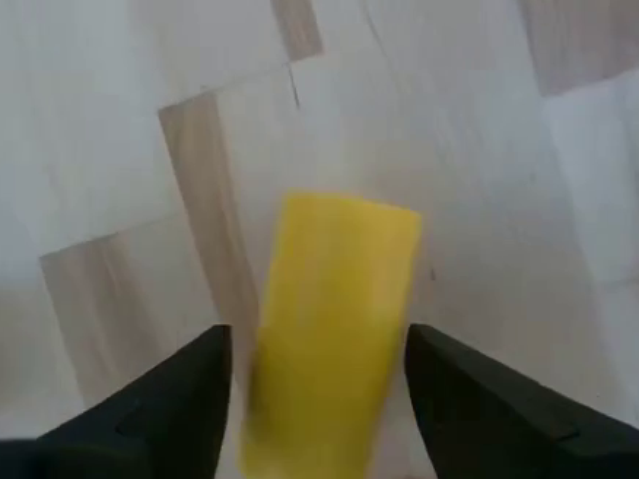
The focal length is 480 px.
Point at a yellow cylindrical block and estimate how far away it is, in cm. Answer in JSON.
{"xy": [333, 320], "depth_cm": 8.1}
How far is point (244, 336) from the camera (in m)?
0.104
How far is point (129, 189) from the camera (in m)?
0.102
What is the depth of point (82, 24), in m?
0.099
